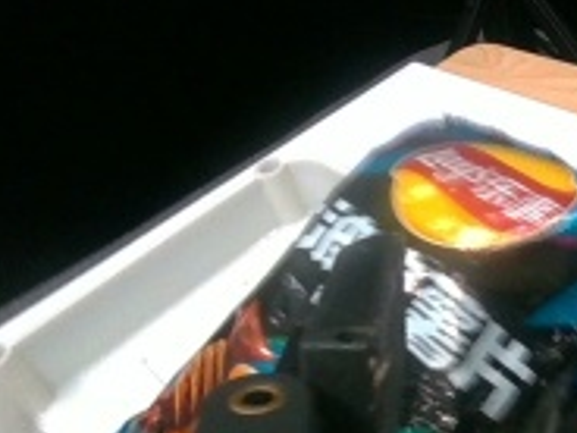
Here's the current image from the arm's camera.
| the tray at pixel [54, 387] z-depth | 14 in |
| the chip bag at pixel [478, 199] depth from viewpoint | 8 in |
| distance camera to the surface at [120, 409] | 13 in |
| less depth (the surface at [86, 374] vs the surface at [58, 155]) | The surface at [86, 374] |
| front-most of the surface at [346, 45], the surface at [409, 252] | The surface at [409, 252] |
